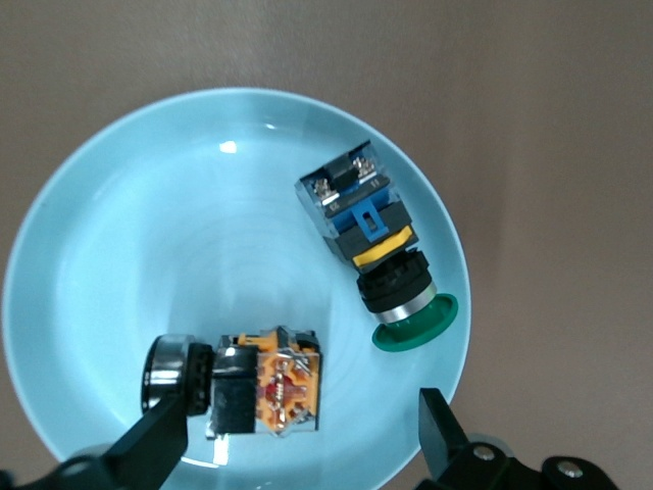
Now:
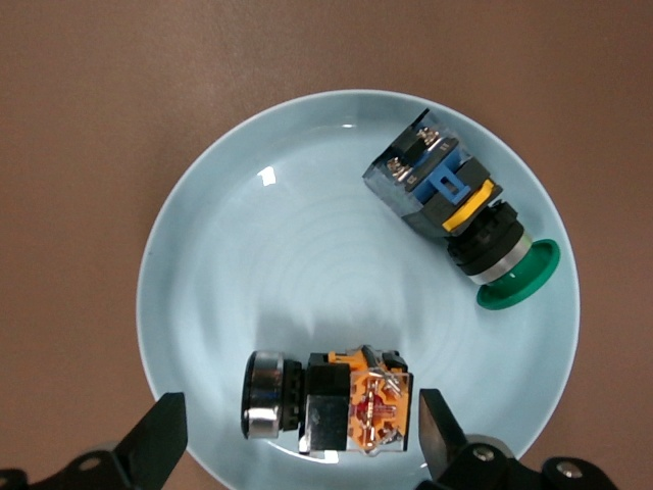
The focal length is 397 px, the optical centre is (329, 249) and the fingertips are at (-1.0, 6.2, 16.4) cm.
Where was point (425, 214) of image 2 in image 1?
[339, 244]
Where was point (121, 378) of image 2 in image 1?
out of view
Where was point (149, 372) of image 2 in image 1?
[12, 349]
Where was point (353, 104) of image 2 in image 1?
[303, 112]
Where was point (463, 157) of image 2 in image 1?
[391, 198]
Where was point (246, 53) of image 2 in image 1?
[208, 21]
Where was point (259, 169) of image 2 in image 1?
[191, 148]
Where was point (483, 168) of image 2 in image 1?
[406, 214]
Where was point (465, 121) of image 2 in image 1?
[407, 164]
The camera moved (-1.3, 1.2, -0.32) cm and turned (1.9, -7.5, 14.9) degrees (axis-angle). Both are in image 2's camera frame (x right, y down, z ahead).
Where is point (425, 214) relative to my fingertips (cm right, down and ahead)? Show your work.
Same point in image 1: (339, 244)
Lens distortion: small
Without the rotation = (339, 244) rotated by (-1.9, 7.5, -14.9) degrees = (391, 248)
Parallax in x = 391 - 425 = -34 px
Pixels from centre = 391 - 329 = 62 px
Depth = (focal length × move right - pixels from centre × move ahead) / parallax = (397 × (-1.3) - 62 × (-0.32)) / (-34) = (-516.1 - (-19.84)) / (-34) = -496.26 / (-34) = 14.6 cm
Right of the camera = (x - centre x) × depth / focal length = (425 - 329) × 14.6 / 397 = 3.5 cm
Down from the camera = (y - centre y) × depth / focal length = (214 - 249) × 14.6 / 397 = -1.3 cm
From the fingertips = (right, down, depth) - fingertips = (3.5, -1.3, 14.6) - (-1.0, 6.2, 16.4) = (4.5, -7.5, -1.8) cm
Between the fingers? no
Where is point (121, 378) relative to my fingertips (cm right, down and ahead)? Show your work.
Same point in image 1: out of view, so can't triangulate
Depth ≈ 18.5 cm
Right of the camera = (x - centre x) × depth / focal length = (121 - 329) × 18.5 / 397 = -9.7 cm
Down from the camera = (y - centre y) × depth / focal length = (378 - 249) × 18.5 / 397 = 6.0 cm
From the fingertips = (right, down, depth) - fingertips = (-9.7, 6.0, 18.5) - (-1.0, 6.2, 16.4) = (-8.7, -0.2, 2.1) cm
Between the fingers? no
